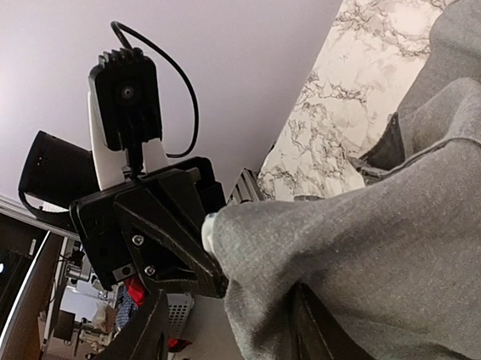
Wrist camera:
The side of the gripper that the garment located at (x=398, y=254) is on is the right.
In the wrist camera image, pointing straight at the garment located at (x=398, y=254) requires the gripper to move up.
